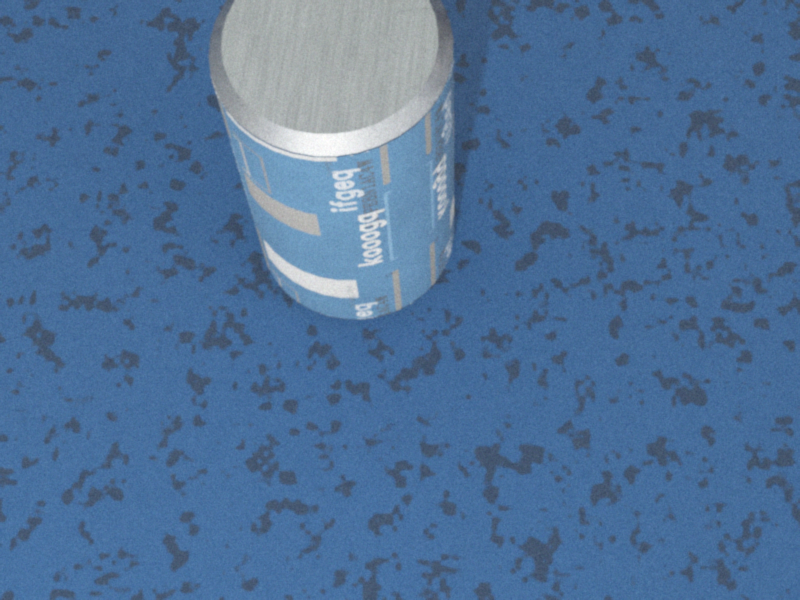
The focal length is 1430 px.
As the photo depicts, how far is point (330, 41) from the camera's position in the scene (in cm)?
38.0

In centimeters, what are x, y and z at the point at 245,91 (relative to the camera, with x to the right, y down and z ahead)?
(-4.1, -5.5, 37.4)

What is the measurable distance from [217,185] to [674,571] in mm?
203

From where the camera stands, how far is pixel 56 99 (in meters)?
0.52

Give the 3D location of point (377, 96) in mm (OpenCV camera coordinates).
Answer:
(-6, -53, 372)

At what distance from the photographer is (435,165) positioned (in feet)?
1.33

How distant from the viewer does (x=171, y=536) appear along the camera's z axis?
1.488 ft

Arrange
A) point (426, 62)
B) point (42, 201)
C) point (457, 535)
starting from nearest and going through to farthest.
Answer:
point (426, 62), point (457, 535), point (42, 201)

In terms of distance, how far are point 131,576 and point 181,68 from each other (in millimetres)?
186

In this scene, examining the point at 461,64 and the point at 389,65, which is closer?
the point at 389,65

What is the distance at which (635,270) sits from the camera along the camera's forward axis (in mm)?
483

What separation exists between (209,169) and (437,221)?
0.10 meters

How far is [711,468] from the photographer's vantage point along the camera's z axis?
1.496 feet

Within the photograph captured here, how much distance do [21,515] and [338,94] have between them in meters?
0.18

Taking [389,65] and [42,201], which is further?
[42,201]

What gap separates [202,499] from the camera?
0.46m

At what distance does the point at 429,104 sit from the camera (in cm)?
37.5

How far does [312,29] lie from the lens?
1.251 ft

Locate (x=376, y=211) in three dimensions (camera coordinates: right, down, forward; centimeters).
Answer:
(-0.7, -2.5, 40.5)

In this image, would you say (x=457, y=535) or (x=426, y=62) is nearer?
(x=426, y=62)

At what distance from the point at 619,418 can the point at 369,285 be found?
93 mm

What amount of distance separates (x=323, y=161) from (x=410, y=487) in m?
0.13

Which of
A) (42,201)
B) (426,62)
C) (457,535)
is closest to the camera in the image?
(426,62)
